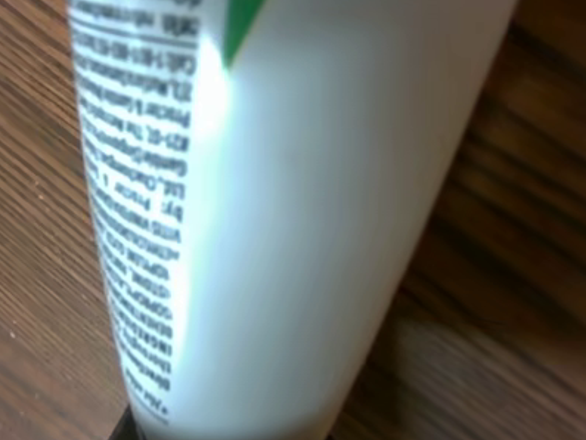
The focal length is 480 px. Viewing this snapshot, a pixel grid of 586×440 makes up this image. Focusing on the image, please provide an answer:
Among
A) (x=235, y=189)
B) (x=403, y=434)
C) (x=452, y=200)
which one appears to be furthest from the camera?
(x=403, y=434)

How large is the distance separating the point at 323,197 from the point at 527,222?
4.7cm

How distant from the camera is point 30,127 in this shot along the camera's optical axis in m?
0.11

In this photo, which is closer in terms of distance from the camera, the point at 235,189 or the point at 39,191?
the point at 235,189

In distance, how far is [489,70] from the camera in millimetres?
76

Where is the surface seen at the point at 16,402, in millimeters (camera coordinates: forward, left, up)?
(172, 106, -71)

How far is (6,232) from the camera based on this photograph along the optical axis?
0.442 feet

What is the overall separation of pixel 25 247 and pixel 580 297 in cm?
13.5

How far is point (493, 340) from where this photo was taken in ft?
0.31

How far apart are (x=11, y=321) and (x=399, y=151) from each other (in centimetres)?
15.0

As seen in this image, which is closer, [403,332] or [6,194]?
[403,332]

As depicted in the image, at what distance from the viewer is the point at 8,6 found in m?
0.10

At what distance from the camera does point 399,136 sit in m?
0.06

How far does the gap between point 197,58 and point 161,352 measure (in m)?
0.04

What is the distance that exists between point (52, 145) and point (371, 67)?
94mm

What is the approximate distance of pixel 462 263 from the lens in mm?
91

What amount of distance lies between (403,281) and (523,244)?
2.1 centimetres

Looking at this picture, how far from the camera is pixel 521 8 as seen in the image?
0.07m

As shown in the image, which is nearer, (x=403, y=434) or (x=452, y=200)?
(x=452, y=200)

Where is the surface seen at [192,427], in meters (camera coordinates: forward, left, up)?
(0.063, 0.013, -0.027)

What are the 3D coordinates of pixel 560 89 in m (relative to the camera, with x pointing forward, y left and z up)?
(0.075, -0.039, 0.019)

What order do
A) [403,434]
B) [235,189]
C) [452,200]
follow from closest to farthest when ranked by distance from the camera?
[235,189] < [452,200] < [403,434]

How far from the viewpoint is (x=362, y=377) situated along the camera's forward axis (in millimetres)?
109
